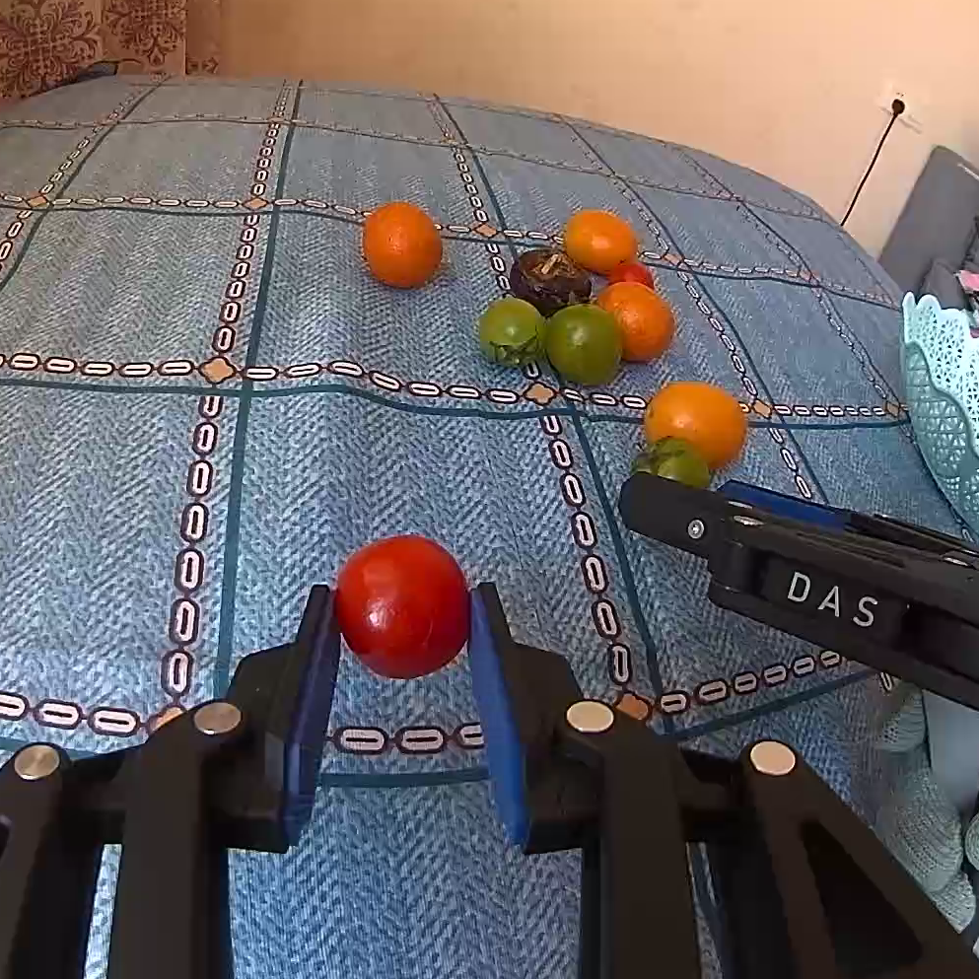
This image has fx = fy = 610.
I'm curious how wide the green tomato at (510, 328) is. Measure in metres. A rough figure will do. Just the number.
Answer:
0.03
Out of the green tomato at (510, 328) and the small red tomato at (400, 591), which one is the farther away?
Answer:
green tomato
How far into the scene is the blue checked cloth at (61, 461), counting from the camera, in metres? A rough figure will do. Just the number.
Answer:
0.18
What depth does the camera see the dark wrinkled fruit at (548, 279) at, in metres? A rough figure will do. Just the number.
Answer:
0.27
